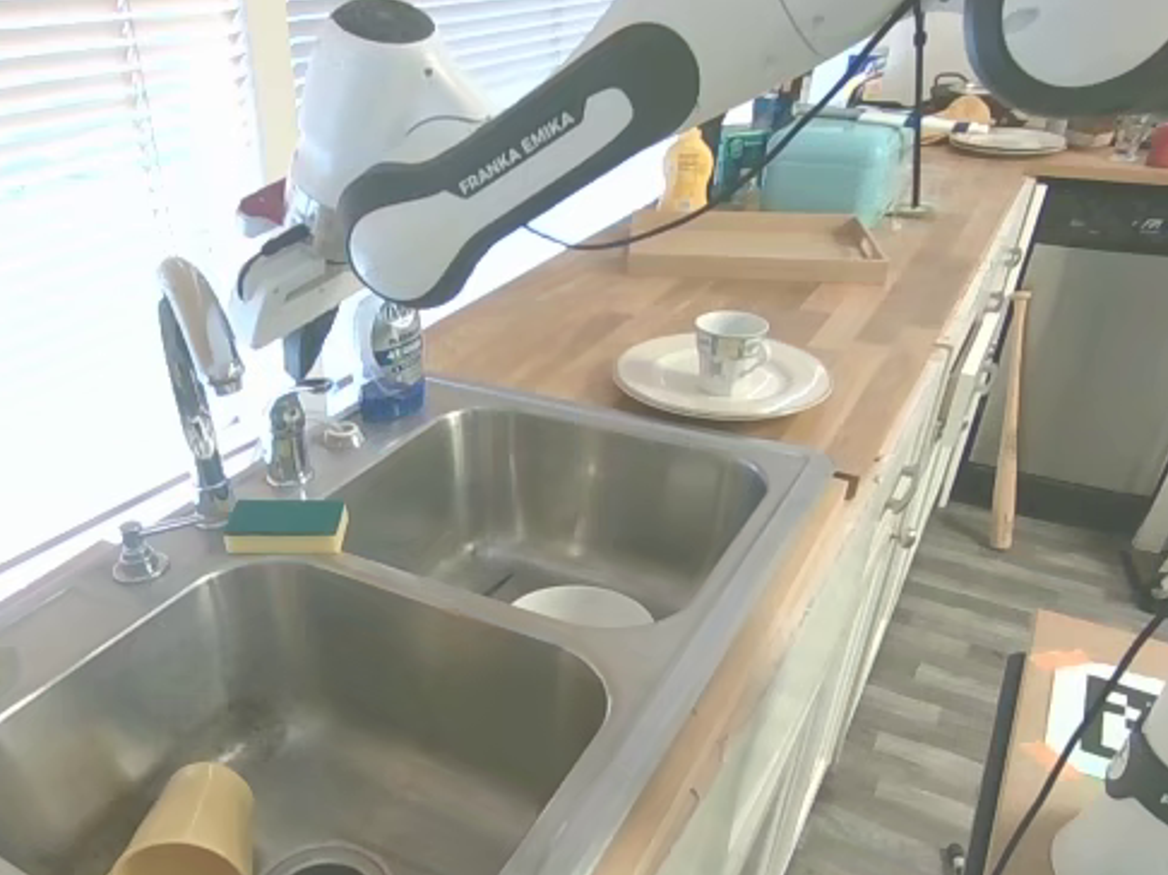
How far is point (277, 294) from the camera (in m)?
0.745
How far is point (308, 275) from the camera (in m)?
0.764
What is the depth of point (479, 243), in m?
0.608
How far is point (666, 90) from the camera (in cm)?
52.5
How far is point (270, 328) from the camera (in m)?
0.773
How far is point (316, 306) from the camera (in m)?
0.810
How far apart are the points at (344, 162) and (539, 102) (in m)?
0.191
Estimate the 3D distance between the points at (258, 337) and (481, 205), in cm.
25.3
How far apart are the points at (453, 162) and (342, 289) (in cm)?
26.3
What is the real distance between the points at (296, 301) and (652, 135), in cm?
34.0
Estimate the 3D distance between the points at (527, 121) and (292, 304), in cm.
28.6
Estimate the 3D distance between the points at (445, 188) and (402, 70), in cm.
11.4
